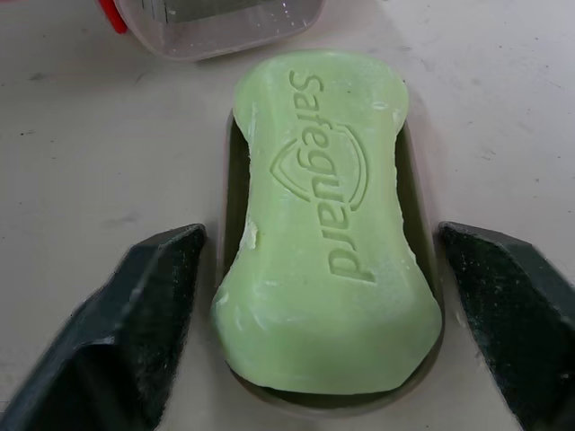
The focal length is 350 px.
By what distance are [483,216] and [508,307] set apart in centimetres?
4.1

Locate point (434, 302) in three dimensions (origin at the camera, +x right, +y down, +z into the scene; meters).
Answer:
(0.031, 0.018, 0.074)

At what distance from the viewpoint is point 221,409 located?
0.080 m

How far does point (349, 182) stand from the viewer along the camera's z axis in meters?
0.081

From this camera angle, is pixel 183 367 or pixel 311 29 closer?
pixel 183 367

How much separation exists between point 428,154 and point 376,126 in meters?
0.032

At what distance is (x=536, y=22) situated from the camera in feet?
0.461

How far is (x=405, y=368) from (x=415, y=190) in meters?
0.052

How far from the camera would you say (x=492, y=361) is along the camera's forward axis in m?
0.075

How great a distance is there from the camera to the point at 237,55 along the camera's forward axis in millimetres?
131

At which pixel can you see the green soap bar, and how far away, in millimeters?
(329, 215), 77 millimeters

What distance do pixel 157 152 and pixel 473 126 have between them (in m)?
0.105

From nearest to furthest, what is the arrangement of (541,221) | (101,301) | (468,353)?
(101,301), (468,353), (541,221)

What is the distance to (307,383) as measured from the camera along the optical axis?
6.9 cm

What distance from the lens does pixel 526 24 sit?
14.0 cm

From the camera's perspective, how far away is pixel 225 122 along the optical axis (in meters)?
0.118

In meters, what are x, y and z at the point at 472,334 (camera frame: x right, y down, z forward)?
(0.045, 0.029, 0.086)

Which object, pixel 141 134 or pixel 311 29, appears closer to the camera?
pixel 141 134
